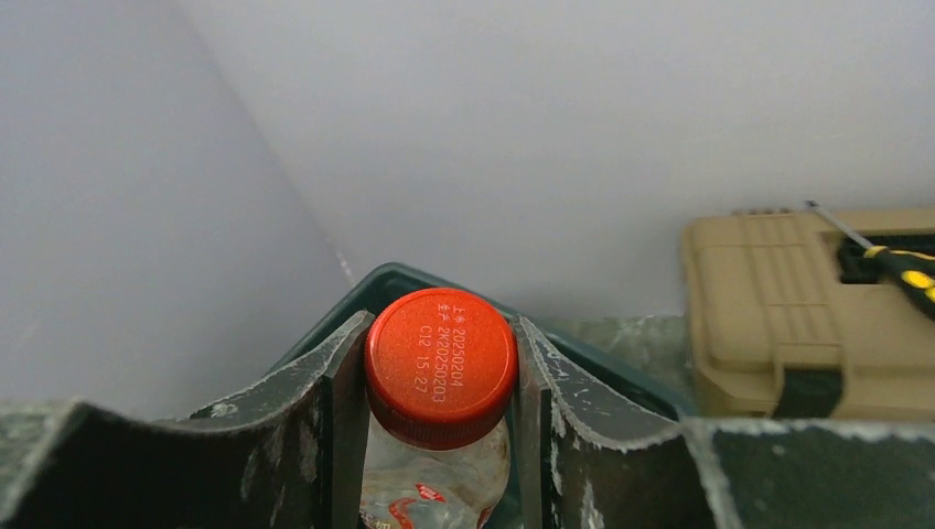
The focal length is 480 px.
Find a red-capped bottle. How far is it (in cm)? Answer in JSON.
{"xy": [439, 357], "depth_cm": 11.6}
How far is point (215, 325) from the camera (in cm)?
51.8
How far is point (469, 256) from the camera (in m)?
0.738
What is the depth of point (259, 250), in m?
0.598
